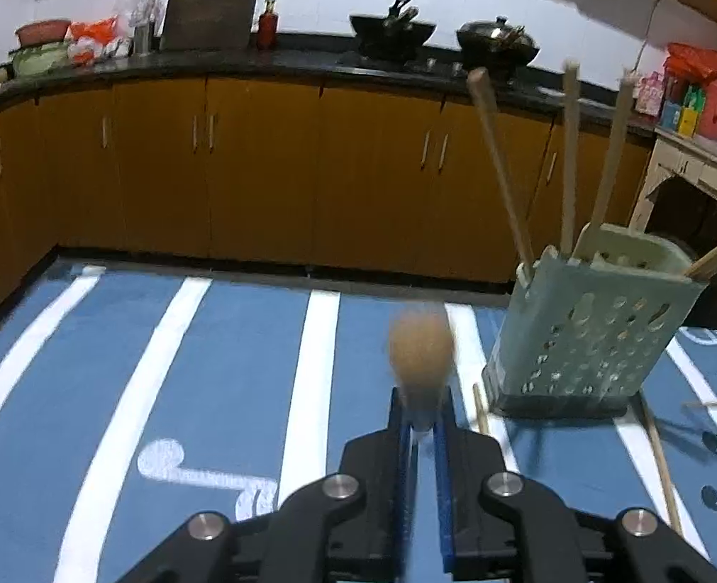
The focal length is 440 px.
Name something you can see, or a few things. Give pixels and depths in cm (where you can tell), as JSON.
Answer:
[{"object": "pale green perforated utensil holder", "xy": [586, 328], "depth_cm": 26.3}, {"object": "blue striped tablecloth", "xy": [209, 399], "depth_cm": 30.4}, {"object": "wooden chopstick", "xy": [420, 353]}]

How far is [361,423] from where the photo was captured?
301 mm

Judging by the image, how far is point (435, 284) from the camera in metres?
1.648

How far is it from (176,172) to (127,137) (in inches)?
9.41

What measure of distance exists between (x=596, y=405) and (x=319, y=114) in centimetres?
122.3

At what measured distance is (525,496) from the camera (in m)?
0.069

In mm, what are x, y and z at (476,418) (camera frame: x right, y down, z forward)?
(88, 97, 314)

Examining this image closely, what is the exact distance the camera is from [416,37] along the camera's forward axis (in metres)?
1.332

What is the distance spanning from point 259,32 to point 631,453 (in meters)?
1.893

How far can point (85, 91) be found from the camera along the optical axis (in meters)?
1.220

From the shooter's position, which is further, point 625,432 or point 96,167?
point 96,167

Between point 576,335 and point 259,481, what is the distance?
231mm

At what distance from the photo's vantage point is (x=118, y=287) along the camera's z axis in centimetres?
40.2

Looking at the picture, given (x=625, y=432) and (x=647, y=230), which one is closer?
(x=625, y=432)

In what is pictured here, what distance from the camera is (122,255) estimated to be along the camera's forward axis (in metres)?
1.624

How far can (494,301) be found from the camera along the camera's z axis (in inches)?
63.27

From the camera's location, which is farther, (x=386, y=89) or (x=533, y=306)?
(x=386, y=89)

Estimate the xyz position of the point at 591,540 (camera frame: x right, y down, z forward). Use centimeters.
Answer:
(4.0, 4.6, 6.1)
